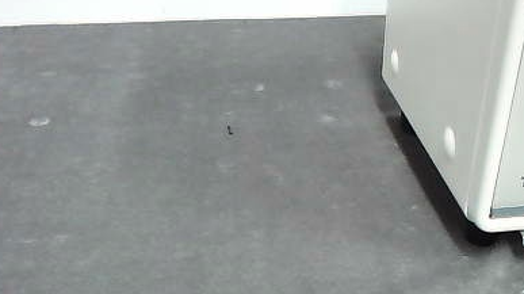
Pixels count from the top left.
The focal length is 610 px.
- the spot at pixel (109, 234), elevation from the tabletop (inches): 0.0
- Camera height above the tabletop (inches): 8.3
